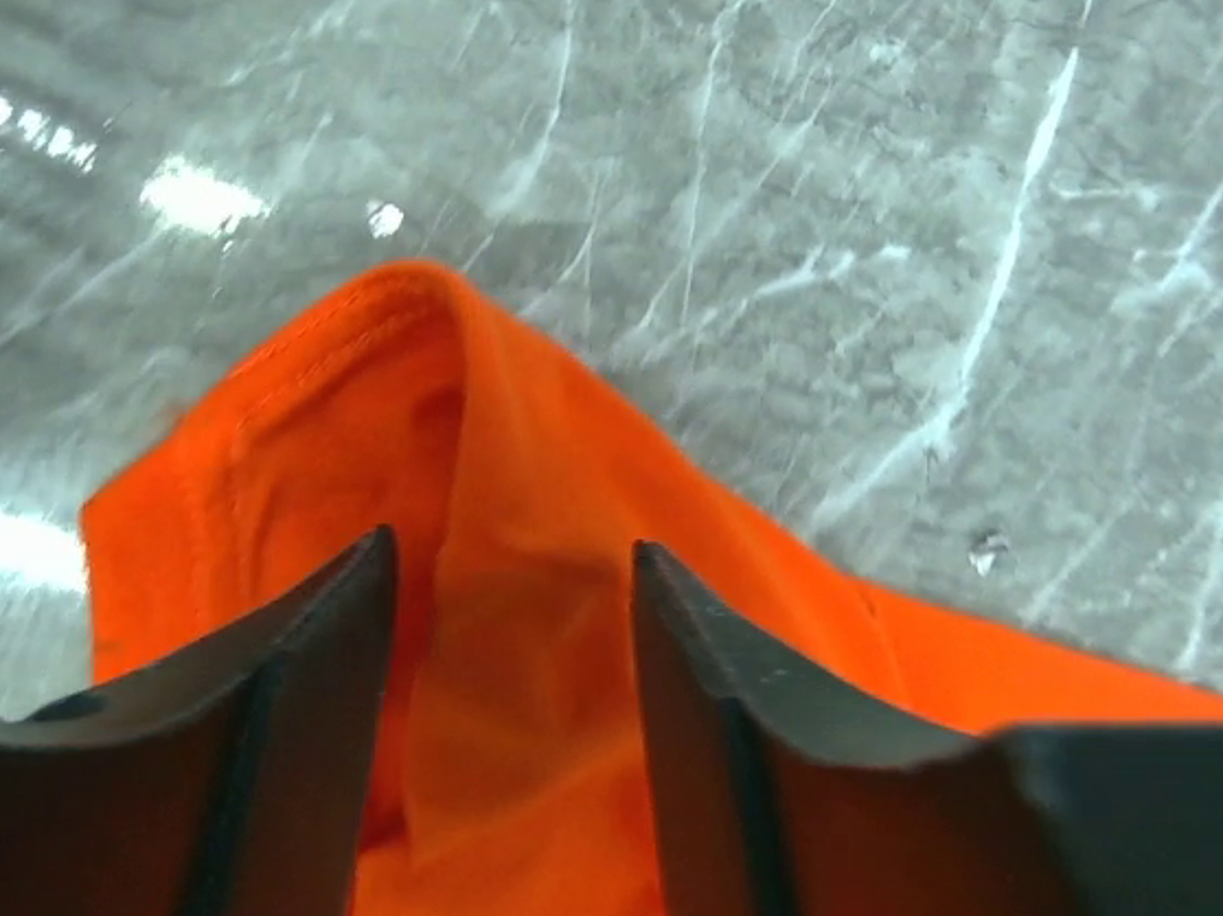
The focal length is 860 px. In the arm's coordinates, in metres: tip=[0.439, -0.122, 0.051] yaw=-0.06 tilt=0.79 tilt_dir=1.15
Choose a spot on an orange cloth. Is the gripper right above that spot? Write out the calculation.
Orange cloth: pixel (406, 406)
Where the gripper would land: (510, 554)
Gap right in the picture ≈ -0.014 m
Gap up in the picture ≈ 0.024 m
Picture right, in the arm's axes = (cos(yaw), sin(yaw)) = (cos(-0.06), sin(-0.06)) = (0.998, -0.060)
Picture up, in the arm's axes = (-sin(yaw), cos(yaw)) = (0.060, 0.998)
Move = gap right × picture right + gap up × picture up = -0.014 × (0.998, -0.060) + 0.024 × (0.060, 0.998) = (-0.013, 0.025) m
Goal = tip + move = (0.439, -0.122) + (-0.013, 0.025) = (0.426, -0.097) m
Distance to move = √((-0.013)² + 0.025²) = 0.028 m
Lined up (within 0.02 m)? 0.028 ≥ 0.02, so no
